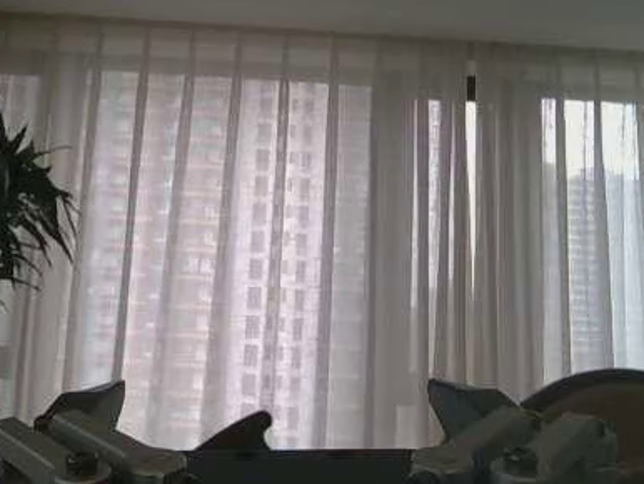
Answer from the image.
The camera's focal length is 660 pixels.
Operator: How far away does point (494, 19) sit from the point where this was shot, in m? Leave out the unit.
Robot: 2.43
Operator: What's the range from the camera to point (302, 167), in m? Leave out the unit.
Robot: 2.61
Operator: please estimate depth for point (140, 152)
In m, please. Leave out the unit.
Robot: 2.53
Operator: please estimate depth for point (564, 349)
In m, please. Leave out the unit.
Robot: 2.64
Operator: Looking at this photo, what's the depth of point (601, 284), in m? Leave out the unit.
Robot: 2.70
